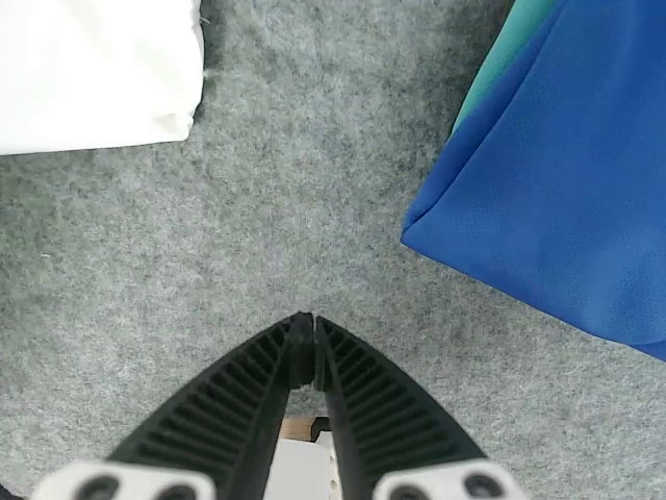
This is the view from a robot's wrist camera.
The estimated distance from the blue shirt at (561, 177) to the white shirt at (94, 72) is 19.5 centimeters.
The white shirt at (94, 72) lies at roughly 20.5 centimeters from the camera.
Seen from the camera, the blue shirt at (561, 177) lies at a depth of 16.0 centimeters.
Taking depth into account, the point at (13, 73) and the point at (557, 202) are 23.1 centimeters apart.
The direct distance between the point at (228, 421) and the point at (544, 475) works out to 25.6 centimeters.
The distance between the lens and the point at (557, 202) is 16.4 centimeters.
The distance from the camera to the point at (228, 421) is 9.1 centimeters.
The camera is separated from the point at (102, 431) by 27.0 centimeters.
